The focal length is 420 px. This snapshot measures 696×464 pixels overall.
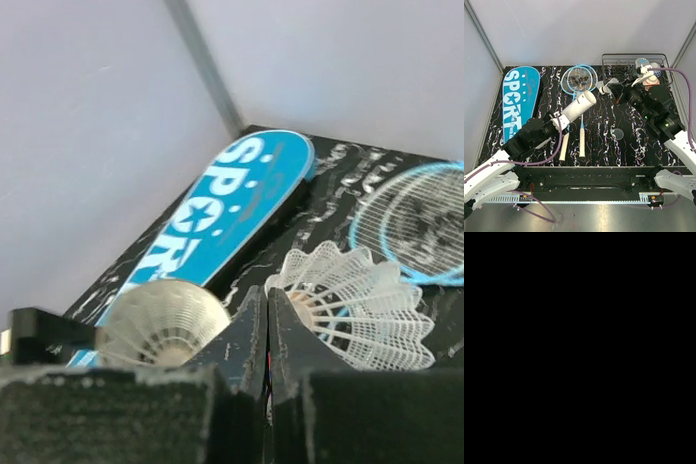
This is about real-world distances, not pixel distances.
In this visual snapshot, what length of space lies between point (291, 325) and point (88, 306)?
0.757 metres

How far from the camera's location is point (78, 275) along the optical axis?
2.830ft

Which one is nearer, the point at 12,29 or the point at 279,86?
the point at 12,29

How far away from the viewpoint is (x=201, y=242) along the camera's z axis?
29.98 inches

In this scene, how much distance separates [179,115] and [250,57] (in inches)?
7.61

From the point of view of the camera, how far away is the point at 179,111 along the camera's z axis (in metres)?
0.911

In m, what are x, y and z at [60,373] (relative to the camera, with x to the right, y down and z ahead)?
(-0.014, 0.012, 0.036)

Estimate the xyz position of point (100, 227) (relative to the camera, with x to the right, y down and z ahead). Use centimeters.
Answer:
(-26.0, -0.8, 86.4)

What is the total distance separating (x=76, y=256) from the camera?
848 millimetres

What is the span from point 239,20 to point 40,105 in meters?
0.376

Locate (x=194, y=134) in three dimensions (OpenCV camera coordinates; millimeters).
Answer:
(-81, -217, 955)

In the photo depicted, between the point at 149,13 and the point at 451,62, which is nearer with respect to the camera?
the point at 451,62

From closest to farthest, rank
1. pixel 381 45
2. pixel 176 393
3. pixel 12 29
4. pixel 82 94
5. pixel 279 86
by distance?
1. pixel 176 393
2. pixel 381 45
3. pixel 12 29
4. pixel 82 94
5. pixel 279 86

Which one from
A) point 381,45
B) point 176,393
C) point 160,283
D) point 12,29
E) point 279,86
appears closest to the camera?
point 176,393

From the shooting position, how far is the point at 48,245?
0.804 metres

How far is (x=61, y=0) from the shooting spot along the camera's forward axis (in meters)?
0.702

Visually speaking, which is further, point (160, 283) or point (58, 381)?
point (160, 283)

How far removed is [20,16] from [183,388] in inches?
31.02

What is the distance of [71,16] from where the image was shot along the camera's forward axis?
0.718 meters

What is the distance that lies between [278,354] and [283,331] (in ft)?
0.045

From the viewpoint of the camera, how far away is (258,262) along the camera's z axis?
701 mm

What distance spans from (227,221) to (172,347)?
1.826ft

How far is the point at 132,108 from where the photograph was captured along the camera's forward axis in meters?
0.839
